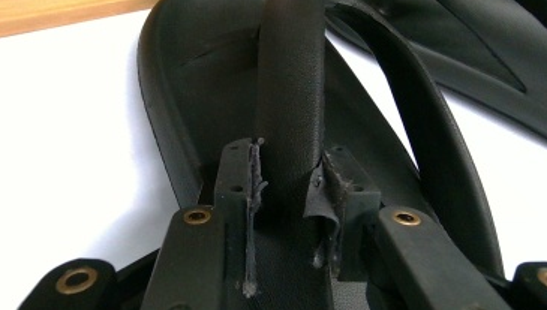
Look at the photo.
[request] Along the viewing direction, how far away is the spot at (134, 178), in cm?
[reply] 14.1
[request] Along the viewing direction, how far away is the spot at (318, 126), in cm?
[reply] 10.3
[request] Along the viewing direction, how far away is the spot at (14, 217), in cm?
[reply] 11.8
[request] Along the viewing direction, how far away is the spot at (280, 285), in cm?
[reply] 8.6
[request] Along the viewing direction, how far away is the spot at (272, 234), in cm?
[reply] 9.1
[request] Along the viewing direction, how far away is the spot at (32, 114), in cm?
[reply] 14.0
[request] Looking at this photo, what's the depth of the spot at (18, 184), in cm?
[reply] 12.4
[request] Determine the distance from the spot at (134, 178) to the spot at (280, 285). (Unit: cm)
[reply] 8.7
